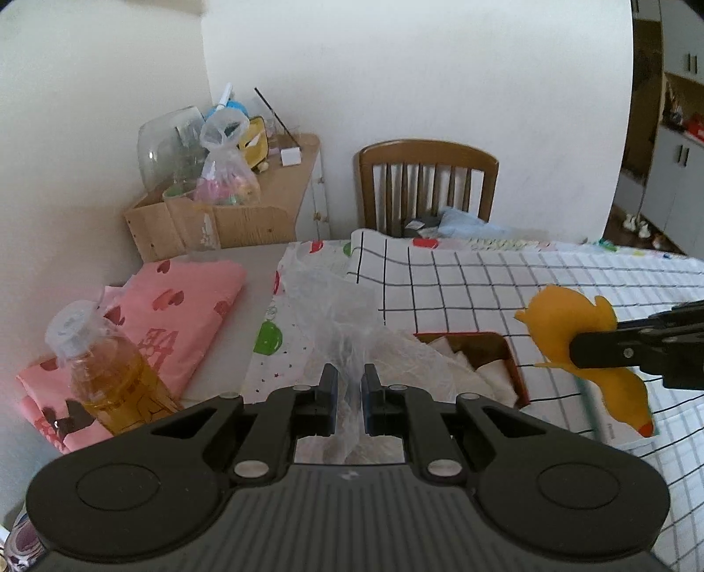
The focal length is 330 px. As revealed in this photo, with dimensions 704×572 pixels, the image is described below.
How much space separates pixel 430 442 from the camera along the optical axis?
0.069m

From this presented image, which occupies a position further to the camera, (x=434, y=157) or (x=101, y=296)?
(x=434, y=157)

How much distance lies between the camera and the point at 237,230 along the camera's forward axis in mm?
563

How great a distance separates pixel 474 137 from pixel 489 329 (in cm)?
91.6

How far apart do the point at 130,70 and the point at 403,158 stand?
0.852 m

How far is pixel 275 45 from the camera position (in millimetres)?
824

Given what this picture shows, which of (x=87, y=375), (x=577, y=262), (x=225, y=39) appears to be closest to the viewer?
(x=87, y=375)

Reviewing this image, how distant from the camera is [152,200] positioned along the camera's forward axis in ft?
1.737

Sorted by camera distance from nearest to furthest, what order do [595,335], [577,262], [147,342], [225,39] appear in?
[595,335]
[147,342]
[577,262]
[225,39]

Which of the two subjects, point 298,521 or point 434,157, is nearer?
point 298,521

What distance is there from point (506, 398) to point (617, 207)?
3133 mm

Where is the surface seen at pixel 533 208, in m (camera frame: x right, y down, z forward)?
(0.756, -0.351, 1.175)

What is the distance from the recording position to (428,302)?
427 millimetres

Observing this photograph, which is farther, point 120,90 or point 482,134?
point 482,134

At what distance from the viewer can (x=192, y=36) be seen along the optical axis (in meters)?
0.713

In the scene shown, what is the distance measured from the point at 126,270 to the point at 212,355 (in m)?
0.366

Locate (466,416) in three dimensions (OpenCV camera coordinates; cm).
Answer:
(3.2, 3.3, 8.1)

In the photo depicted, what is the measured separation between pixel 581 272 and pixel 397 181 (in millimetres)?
768

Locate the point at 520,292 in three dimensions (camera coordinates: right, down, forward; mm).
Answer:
(246, -2, 428)

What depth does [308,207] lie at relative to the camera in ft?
2.497

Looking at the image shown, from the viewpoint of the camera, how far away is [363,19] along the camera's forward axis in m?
0.773

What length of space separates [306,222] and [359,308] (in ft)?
1.984

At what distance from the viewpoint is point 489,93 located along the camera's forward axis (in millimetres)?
909
